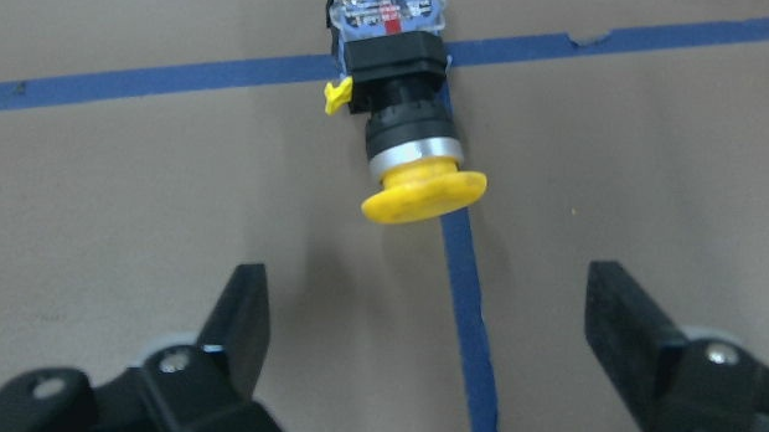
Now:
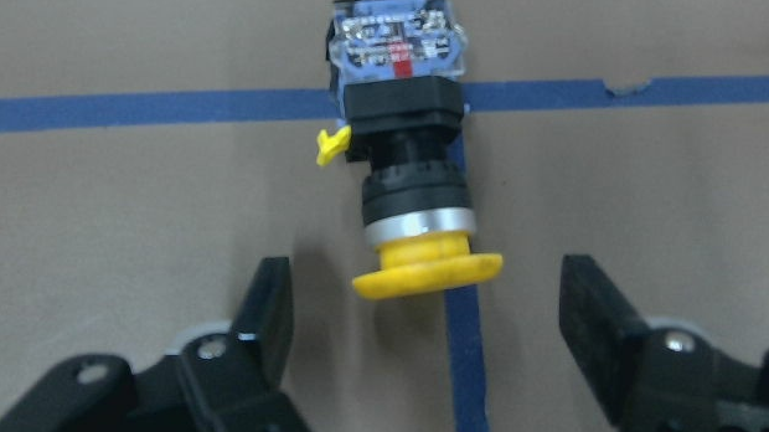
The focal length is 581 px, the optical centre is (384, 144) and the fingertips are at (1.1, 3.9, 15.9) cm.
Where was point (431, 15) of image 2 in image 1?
out of view
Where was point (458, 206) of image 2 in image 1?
[446, 136]
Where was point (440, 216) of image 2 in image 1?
[431, 144]
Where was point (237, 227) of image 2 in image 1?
[258, 177]
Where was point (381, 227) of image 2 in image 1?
[382, 157]
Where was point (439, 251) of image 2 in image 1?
[432, 171]
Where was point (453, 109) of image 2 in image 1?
[437, 59]
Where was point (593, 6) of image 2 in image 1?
out of view
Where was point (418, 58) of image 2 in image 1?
[405, 17]
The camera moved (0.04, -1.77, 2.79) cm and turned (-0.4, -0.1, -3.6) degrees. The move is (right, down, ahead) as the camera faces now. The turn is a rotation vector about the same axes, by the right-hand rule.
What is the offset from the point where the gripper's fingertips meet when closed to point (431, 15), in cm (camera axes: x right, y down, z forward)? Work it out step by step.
Match in image 1: out of view, so can't triangulate
Depth by eye ≈ 15.7 cm
Right of the camera = (x - centre x) * depth / focal length = (431 - 384) * 15.7 / 581 = 1.3 cm
Down from the camera = (y - centre y) * depth / focal length = (15 - 144) * 15.7 / 581 = -3.5 cm
Offset = (right, down, depth) - fingertips = (1.3, -3.5, 15.7) - (1.1, 3.9, 15.9) = (0.2, -7.4, -0.2) cm
Would closing now pinch that exact spot? no
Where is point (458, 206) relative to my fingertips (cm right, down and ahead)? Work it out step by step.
Match in image 1: (446, 136)
Lens distortion: small
Corrected for the turn = (446, 136) rotated by (0.4, 0.1, 3.6) degrees = (448, 136)
Shift in y = 136 - 206 = -70 px
Pixels from centre = 136 - 144 = -8 px
Depth = (focal length * move down - pixels from centre * move ahead) / shift = (581 * (-1.77) - (-8) * 2.79) / (-70) = (-1028.37 - (-22.32)) / (-70) = -1006.05 / (-70) = 14.4 cm
Right of the camera = (x - centre x) * depth / focal length = (458 - 384) * 14.4 / 581 = 1.8 cm
Down from the camera = (y - centre y) * depth / focal length = (206 - 144) * 14.4 / 581 = 1.5 cm
Offset = (right, down, depth) - fingertips = (1.8, 1.5, 14.4) - (1.1, 3.9, 15.9) = (0.7, -2.4, -1.5) cm
Would closing now pinch that exact spot? no
